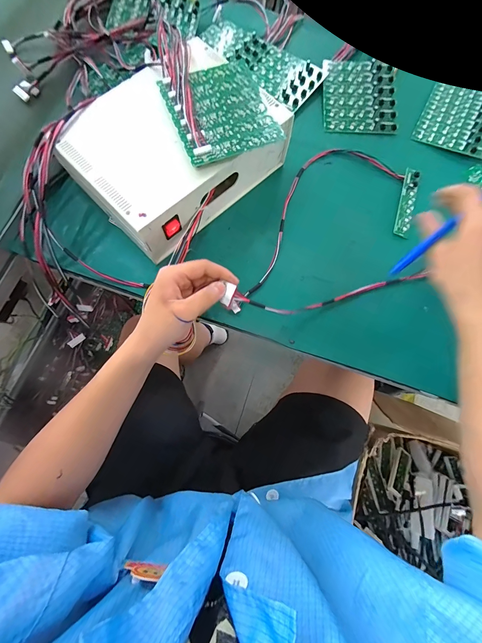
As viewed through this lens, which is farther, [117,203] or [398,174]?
[398,174]

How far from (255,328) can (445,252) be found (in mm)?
237

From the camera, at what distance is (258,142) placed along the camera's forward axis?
34.1 centimetres

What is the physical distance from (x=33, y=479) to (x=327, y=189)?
517 millimetres

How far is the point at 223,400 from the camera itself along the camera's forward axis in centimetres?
102.6

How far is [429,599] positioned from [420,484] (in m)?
0.608

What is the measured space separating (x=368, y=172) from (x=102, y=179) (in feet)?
1.245

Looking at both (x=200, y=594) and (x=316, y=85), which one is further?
(x=316, y=85)

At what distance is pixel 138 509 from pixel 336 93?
682mm

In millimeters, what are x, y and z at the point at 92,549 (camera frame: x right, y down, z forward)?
(-128, 197, 245)

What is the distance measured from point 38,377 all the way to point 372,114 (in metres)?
1.029

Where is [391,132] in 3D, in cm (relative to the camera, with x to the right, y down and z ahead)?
(24.2, -30.4, 45.9)

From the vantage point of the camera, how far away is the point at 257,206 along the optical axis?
0.418 m

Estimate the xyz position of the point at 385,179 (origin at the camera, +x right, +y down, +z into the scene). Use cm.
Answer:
(22.1, -21.7, 43.6)

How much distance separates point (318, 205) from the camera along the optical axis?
0.426m

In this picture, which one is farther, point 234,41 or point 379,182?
point 234,41

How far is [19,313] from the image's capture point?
635 mm

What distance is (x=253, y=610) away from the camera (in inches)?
8.13

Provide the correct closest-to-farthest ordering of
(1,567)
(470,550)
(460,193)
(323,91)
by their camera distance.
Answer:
(1,567) < (470,550) < (460,193) < (323,91)

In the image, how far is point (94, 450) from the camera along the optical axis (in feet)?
1.086

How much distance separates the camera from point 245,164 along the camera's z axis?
0.383 metres

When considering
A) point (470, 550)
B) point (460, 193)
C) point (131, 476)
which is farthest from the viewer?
point (131, 476)

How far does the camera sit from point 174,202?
1.086 ft
